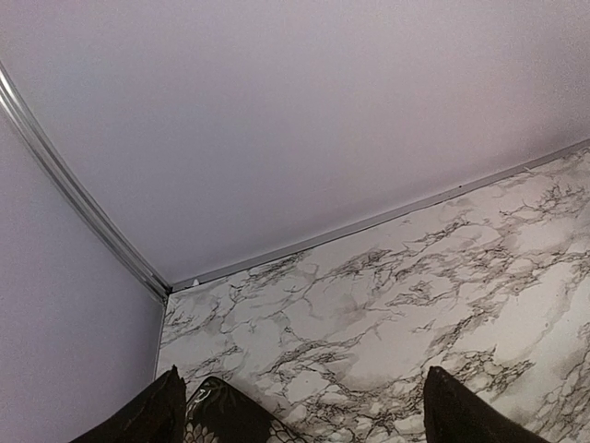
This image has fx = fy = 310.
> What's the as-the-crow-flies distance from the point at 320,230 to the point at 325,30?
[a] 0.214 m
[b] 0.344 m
b
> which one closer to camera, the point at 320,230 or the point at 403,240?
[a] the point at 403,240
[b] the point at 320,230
a
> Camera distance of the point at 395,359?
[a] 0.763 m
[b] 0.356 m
b
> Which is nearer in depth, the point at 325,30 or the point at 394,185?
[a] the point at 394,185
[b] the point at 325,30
b
